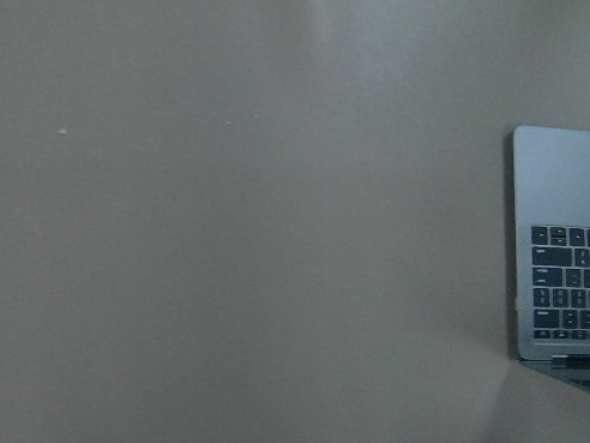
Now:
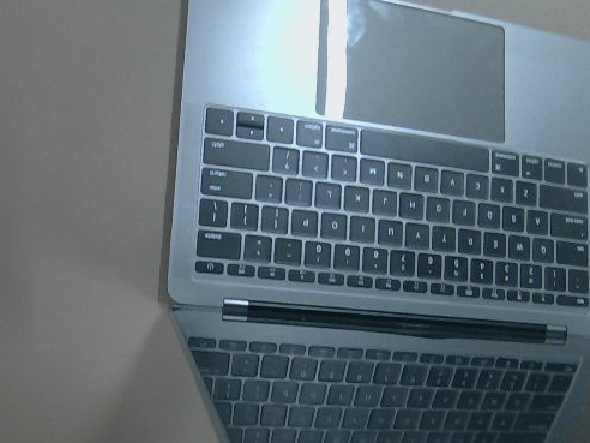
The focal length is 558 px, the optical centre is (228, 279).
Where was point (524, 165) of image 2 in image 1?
out of view
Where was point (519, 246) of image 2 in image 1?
out of view
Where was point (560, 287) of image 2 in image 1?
out of view
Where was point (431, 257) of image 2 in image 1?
out of view
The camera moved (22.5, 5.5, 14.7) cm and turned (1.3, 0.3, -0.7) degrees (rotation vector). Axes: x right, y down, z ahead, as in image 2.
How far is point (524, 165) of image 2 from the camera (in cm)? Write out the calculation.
In image 1: out of view, so can't triangulate
Estimated depth: about 38.4 cm
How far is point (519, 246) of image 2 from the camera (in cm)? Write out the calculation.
In image 1: out of view, so can't triangulate
Estimated depth: about 37.6 cm
